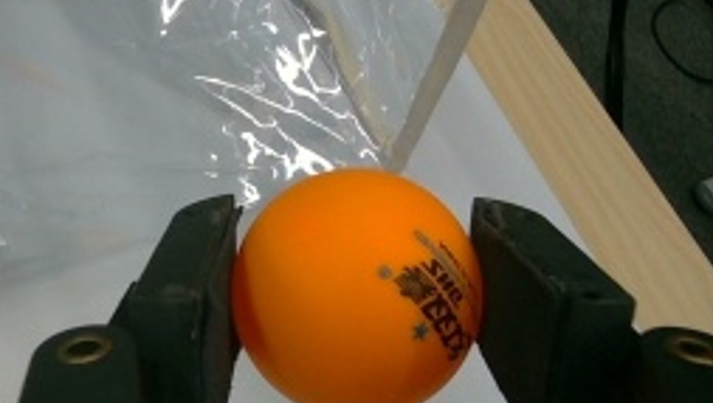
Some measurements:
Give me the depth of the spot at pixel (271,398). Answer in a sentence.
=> It's 272 mm away.
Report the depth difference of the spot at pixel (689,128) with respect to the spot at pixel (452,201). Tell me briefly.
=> 1040 mm farther.
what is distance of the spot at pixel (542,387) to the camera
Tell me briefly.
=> Approximately 77 mm.
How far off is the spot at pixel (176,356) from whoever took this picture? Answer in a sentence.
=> I'd say 70 mm.
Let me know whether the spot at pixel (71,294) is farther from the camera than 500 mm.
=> No.
